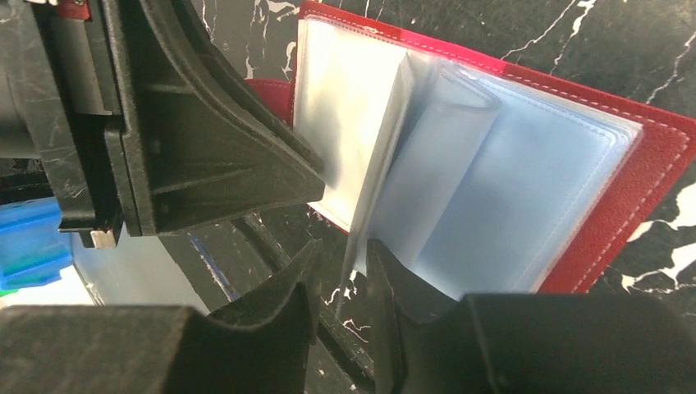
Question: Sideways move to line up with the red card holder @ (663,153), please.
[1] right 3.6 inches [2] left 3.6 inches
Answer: [1]

